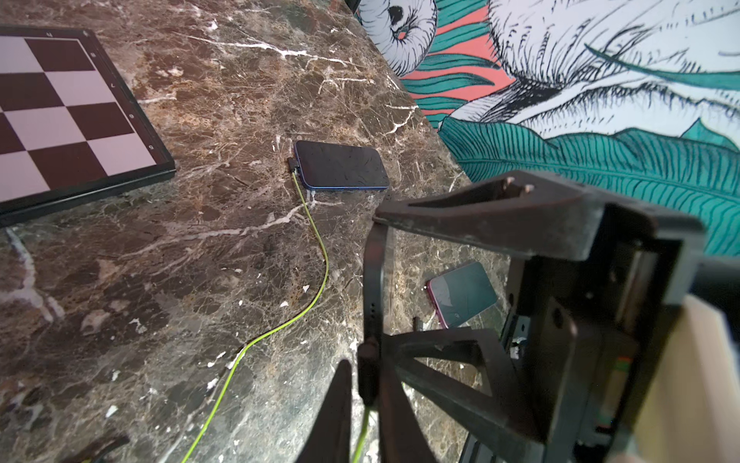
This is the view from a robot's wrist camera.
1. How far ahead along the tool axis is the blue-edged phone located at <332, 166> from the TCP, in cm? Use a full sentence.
In the pointing direction, the distance still to close between the jaws and the blue-edged phone located at <332, 166> is 29.8 cm.
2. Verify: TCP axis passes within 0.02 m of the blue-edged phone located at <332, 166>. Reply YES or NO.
NO
